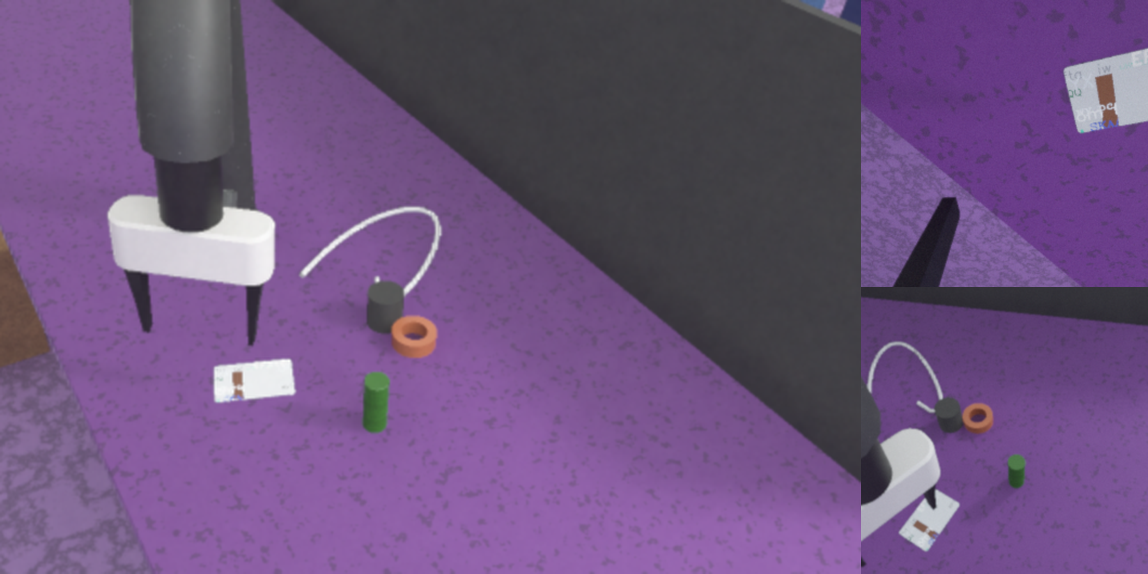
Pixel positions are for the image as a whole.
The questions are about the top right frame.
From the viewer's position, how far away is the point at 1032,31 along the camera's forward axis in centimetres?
15.8

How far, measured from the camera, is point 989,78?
18.4 cm

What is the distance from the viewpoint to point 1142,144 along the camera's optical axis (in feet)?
0.630

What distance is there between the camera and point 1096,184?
0.226 m

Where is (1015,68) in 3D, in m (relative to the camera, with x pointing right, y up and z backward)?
(0.008, 0.051, -0.175)

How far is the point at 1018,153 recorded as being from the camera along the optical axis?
22.0 centimetres

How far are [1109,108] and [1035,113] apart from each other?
5.4 cm

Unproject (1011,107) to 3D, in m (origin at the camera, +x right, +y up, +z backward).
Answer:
(0.006, 0.027, -0.194)

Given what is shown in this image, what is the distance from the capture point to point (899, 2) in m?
0.165

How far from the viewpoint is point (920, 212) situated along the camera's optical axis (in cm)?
176.8

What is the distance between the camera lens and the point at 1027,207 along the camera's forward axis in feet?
0.851

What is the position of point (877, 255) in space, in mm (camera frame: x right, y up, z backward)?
(-915, -826, -2178)

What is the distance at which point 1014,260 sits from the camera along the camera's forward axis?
1.948m
